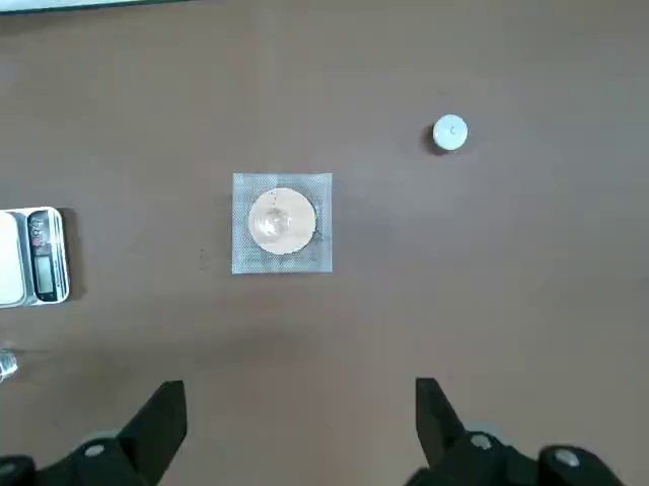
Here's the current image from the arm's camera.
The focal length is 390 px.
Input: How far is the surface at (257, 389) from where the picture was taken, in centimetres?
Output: 63 centimetres, roughly.
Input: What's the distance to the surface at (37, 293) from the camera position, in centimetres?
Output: Its depth is about 59 centimetres.
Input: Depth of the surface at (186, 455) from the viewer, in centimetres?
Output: I'd say 63 centimetres.
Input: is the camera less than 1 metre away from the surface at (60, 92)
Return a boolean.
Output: true
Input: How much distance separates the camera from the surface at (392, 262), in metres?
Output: Depth: 0.62 metres.
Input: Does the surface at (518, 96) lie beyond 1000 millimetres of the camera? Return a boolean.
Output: false
